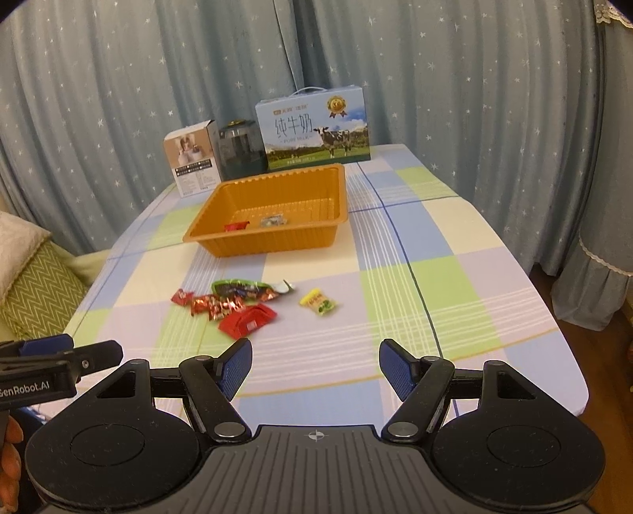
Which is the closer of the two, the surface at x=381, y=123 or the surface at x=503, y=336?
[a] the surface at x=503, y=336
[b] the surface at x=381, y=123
[a] the surface at x=503, y=336

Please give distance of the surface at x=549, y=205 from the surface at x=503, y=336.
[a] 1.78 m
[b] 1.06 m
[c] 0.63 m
[b] 1.06 m

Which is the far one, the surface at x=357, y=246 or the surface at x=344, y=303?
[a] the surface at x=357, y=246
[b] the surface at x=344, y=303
[a] the surface at x=357, y=246

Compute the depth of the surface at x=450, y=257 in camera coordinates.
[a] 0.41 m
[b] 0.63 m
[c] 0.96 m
[a] 0.41 m

